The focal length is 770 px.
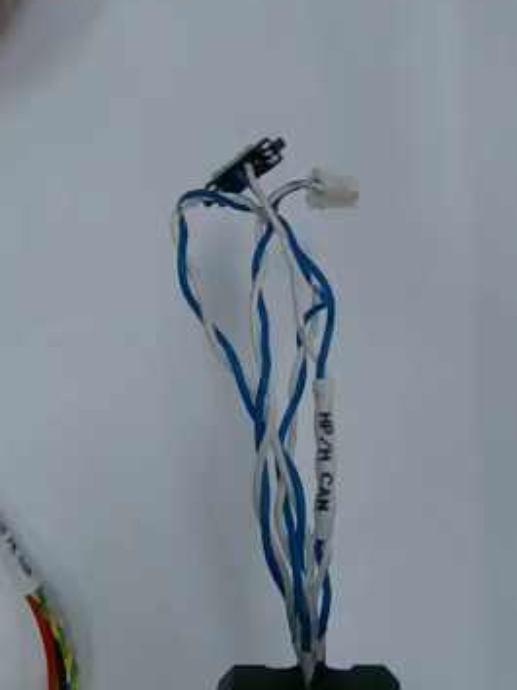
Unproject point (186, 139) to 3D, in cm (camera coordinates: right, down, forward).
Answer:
(-1.5, -4.4, 16.4)

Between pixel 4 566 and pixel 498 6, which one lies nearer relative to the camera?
pixel 498 6

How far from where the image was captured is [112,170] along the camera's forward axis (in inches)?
6.54

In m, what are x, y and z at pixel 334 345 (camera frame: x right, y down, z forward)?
(0.017, 0.000, 0.168)

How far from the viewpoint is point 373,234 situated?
16.4 cm

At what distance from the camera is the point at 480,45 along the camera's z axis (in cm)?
15.8

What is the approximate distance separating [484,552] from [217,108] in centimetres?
11.4

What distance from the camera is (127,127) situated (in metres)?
0.165

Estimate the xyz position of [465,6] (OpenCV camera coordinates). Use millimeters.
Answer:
(44, -71, 157)

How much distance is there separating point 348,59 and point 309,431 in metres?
0.081

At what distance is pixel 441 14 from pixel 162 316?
3.45 inches

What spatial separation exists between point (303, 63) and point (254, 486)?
92 millimetres

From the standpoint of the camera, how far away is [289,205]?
16.5 cm

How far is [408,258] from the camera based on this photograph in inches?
6.46

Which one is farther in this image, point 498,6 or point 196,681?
point 196,681

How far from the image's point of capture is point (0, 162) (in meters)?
0.168

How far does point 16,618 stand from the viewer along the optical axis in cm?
18.0

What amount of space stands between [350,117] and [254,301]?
1.74 inches

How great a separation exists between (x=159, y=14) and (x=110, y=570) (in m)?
0.122

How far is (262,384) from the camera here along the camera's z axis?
16.9 cm
